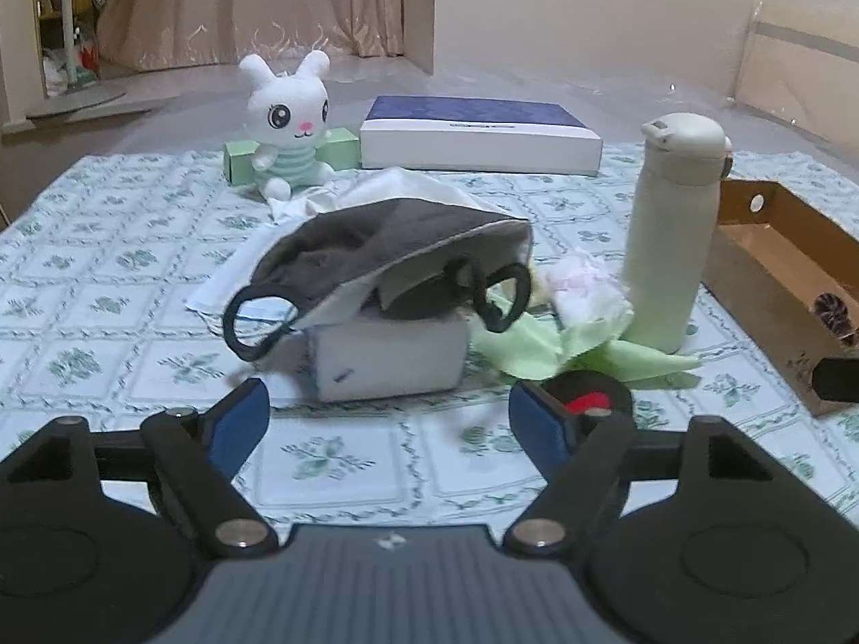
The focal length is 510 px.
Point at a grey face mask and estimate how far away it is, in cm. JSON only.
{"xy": [421, 259], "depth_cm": 26.9}
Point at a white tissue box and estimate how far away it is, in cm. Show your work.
Position in the image: (368, 356)
Endpoints: (311, 360), (467, 346)
Apparent span = sqrt((467 - 311)**2 + (360 - 346)**2) = 157 px
Real span ~ 9.6 cm
Depth = focal length * real span / apparent span = 510 * 9.6 / 157 = 31.2 cm
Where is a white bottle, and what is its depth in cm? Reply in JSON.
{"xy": [674, 212], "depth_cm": 30.4}
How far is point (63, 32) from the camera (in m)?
1.431
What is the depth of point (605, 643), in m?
0.039
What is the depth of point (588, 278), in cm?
39.3
